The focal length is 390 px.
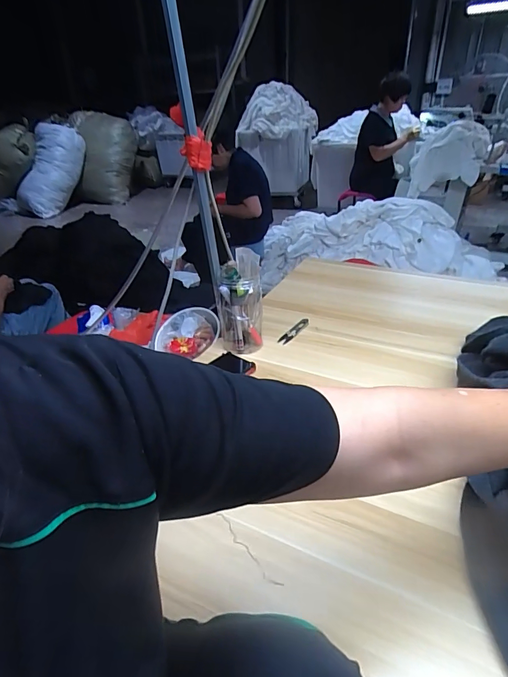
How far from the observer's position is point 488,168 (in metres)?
2.299

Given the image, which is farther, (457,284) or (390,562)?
(457,284)

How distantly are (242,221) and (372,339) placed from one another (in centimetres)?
178.9

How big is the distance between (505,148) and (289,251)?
136.0 centimetres

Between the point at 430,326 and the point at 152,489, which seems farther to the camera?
the point at 430,326

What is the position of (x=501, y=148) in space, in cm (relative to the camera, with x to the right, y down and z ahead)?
(144.7, -111.4, 229.7)

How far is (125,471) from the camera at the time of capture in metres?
0.189

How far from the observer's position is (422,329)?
2.633 ft

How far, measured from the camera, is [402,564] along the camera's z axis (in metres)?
0.418

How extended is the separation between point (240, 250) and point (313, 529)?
490 millimetres

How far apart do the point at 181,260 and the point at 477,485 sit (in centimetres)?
264.7

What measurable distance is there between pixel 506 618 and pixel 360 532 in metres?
0.146

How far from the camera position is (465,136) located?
2198mm

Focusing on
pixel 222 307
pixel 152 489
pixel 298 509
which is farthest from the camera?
pixel 222 307

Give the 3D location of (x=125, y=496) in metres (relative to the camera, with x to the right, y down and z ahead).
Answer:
(-0.062, 0.077, 0.191)

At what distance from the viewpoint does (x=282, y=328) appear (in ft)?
2.747

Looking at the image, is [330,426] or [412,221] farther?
[412,221]

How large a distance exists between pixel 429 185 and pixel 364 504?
2.601m

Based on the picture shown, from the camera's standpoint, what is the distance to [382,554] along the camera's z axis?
16.90 inches

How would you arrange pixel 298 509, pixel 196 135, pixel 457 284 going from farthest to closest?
pixel 457 284, pixel 196 135, pixel 298 509

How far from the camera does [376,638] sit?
36.4 cm

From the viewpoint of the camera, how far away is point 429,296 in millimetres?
931

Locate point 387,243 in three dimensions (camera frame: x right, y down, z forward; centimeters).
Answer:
(71.9, -51.1, 211.6)
